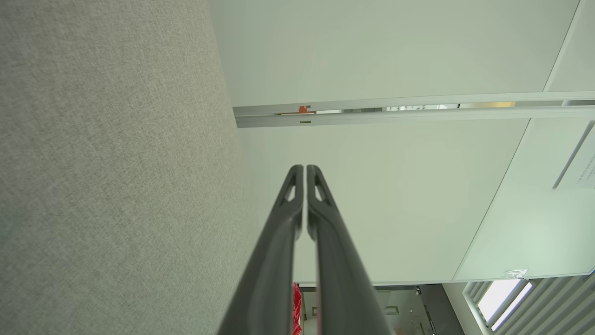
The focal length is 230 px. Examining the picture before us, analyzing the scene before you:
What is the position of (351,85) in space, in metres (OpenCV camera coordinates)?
(0.163, -0.226, 0.688)

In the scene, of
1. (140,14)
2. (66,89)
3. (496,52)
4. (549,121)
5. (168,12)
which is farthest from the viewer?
(549,121)

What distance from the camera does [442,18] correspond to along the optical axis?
0.576m

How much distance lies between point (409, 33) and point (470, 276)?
1.263 m

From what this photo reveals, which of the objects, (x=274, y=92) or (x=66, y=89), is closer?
(x=66, y=89)

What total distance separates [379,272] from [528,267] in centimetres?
76.6

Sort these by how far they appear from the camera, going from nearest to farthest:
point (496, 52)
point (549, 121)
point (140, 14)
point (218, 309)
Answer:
point (140, 14)
point (218, 309)
point (496, 52)
point (549, 121)

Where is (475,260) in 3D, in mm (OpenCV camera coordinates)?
(888, 502, 1097)

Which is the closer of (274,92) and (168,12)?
(168,12)

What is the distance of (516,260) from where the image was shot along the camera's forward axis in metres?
1.079

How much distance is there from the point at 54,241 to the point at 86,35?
0.431 feet

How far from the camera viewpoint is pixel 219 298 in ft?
1.025

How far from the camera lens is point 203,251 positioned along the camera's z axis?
0.909 feet

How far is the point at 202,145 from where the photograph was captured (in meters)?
0.288

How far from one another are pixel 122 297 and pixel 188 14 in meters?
0.299

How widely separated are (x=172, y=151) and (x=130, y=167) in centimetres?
5.4

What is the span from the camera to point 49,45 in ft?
0.398

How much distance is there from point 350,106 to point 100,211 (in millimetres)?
679

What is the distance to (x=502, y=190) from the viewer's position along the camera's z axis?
0.880 meters

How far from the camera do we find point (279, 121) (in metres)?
0.764

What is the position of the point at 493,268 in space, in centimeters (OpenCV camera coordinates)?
(101.2, 56.1, 112.3)

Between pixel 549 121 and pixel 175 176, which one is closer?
pixel 175 176

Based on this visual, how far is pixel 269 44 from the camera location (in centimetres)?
63.9
